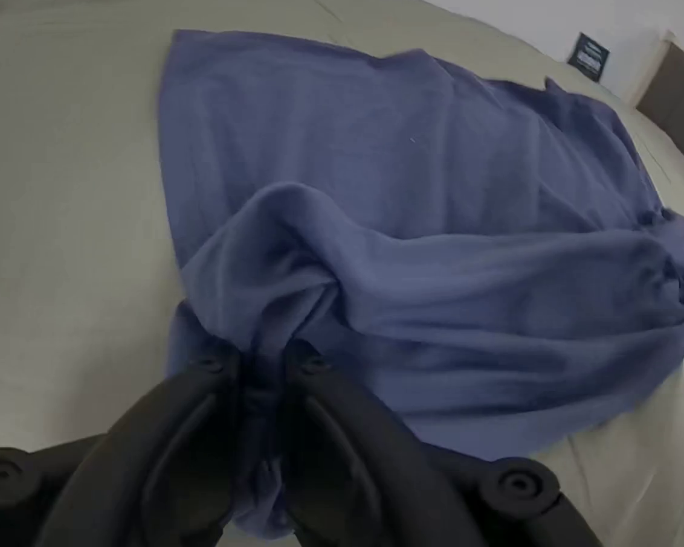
Question: Let me know the depth of the spot at (469, 210).
Answer: 200 mm.

Question: Can you measure the spot at (84, 253) to the spot at (438, 349)?
Answer: 161 mm.

Question: How far away does the spot at (89, 128) sit from the point where this was shot?
Answer: 149 mm.

Question: What's the z-distance of the spot at (84, 253) from the camera?
Answer: 118 mm.

Question: Who's closer to the camera, the spot at (132, 34) or the spot at (438, 349)?
Answer: The spot at (438, 349).

